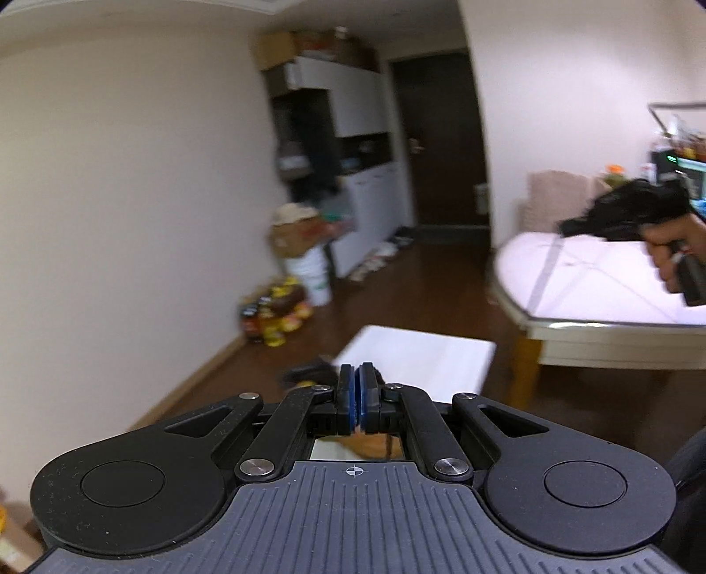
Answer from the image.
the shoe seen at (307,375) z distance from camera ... 2.1 ft
